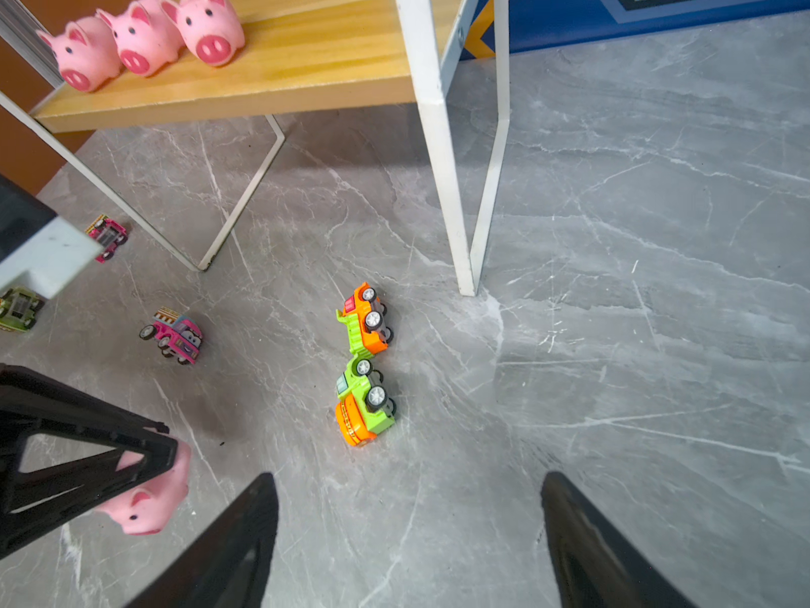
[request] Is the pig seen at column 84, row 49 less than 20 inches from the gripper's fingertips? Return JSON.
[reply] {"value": true}
